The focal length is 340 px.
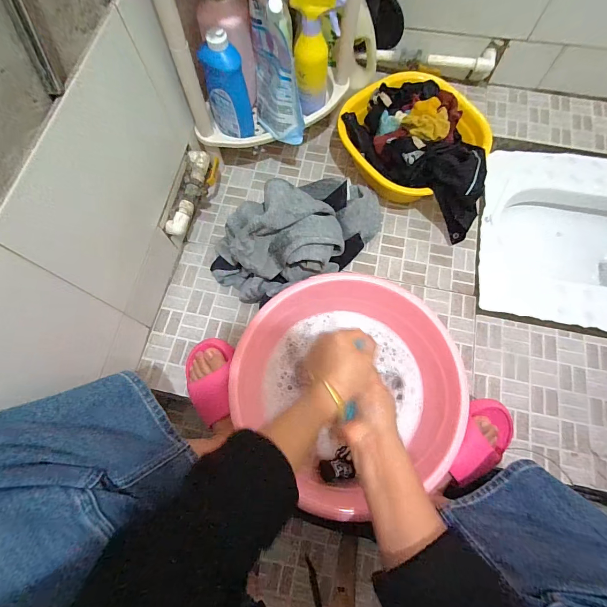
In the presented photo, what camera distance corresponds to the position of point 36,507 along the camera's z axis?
0.267m

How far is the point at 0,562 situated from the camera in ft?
0.812

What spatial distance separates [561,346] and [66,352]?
2.684ft

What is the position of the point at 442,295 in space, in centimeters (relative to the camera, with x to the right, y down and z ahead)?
(27.4, -1.6, 66.3)

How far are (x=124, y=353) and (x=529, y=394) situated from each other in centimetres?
71.1

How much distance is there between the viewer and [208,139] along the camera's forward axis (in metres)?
0.651

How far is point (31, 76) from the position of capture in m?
0.330

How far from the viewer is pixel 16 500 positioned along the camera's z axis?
261 mm

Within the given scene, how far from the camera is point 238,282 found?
648mm

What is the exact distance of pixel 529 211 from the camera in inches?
29.45

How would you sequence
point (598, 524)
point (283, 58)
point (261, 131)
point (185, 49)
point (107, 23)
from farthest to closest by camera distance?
point (261, 131), point (283, 58), point (185, 49), point (107, 23), point (598, 524)

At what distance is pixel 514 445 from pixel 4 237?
76.4 centimetres

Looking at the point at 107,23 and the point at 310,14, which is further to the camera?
the point at 310,14

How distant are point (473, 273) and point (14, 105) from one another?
716 millimetres

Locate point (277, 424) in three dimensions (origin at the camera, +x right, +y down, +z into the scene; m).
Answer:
(-0.028, 0.127, 0.354)

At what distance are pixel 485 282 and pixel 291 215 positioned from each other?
41.1cm

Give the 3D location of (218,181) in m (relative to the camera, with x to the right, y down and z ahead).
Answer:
(-0.184, -0.264, 0.731)

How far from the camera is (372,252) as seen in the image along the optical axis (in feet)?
2.262

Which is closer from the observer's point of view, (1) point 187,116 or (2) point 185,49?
(2) point 185,49

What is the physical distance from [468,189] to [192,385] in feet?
1.911

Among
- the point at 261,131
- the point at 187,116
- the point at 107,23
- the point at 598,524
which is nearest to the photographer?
the point at 598,524

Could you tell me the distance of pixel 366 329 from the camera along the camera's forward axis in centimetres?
61.9

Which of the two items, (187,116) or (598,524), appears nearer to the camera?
(598,524)
